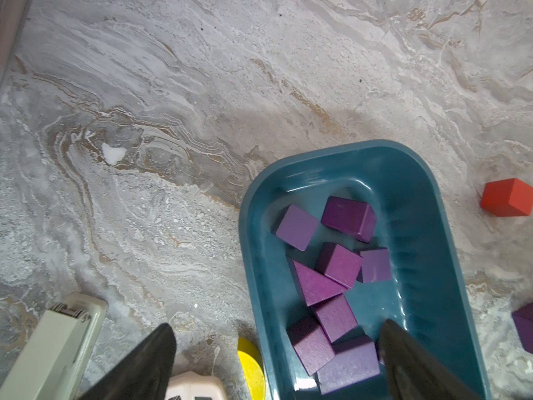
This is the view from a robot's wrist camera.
[request] Lateral offset, tool tip to the teal storage bin @ (374, 171)?
a: right 10 centimetres
b: left 10 centimetres
[reply] a
[request] Quick one: fingertip distance to the purple oblong brick @ (348, 215)?
a: 3 centimetres
b: 9 centimetres
c: 6 centimetres
d: 15 centimetres
[reply] d
[request] Along the approach direction, how far must the gripper still advance to reach the red cube @ (508, 196)?
a: 25 centimetres
b: 15 centimetres
[reply] b
[request] How much reach is still needed along the approach axis to get level with the teal storage bin @ (374, 171)?
a: 46 centimetres
b: 26 centimetres
c: 15 centimetres
d: 8 centimetres
[reply] c
[request] Does the red cube @ (508, 196) appear on the right-hand side relative to the gripper?
a: No
b: Yes
[reply] b
